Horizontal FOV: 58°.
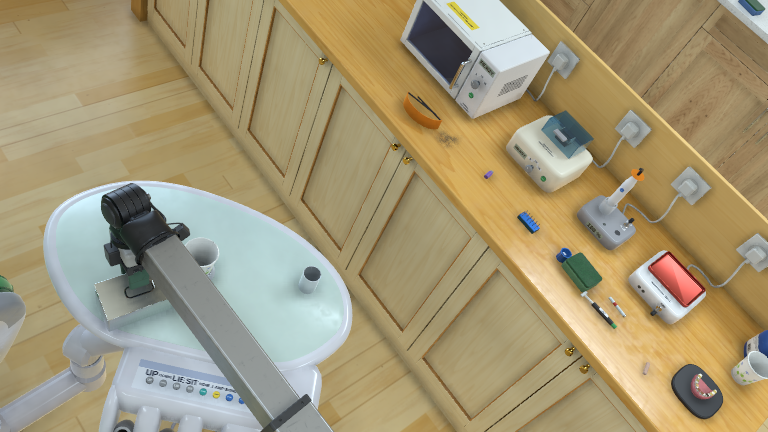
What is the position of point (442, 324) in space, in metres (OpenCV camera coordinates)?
(0.188, 0.349, 2.208)

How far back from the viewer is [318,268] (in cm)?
164.4

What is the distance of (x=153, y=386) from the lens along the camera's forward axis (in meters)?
1.379

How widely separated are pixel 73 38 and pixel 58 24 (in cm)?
9.9

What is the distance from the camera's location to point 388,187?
214.9 centimetres

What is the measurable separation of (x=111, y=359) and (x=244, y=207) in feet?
2.875

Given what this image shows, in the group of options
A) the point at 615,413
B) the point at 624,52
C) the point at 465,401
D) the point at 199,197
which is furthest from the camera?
the point at 624,52

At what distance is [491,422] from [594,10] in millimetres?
2196

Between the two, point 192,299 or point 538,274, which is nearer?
point 192,299

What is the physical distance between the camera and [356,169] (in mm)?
2266

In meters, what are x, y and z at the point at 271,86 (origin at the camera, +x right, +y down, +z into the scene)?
(-0.406, -0.467, 2.480)

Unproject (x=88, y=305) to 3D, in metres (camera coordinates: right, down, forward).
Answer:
(-0.613, 0.186, 1.426)

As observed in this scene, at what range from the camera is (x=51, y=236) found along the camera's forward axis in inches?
58.62

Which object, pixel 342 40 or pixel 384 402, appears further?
pixel 384 402

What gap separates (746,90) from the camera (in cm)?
302.2

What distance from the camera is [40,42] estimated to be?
9.299 ft

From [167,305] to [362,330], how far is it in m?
1.157

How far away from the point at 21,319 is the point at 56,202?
118.0 cm

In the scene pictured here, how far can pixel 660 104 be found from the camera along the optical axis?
11.008 ft

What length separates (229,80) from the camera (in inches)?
106.60

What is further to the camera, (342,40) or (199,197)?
(342,40)

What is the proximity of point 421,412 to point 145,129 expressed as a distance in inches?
60.41

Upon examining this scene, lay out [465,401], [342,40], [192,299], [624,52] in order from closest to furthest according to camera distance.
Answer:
[192,299], [342,40], [465,401], [624,52]
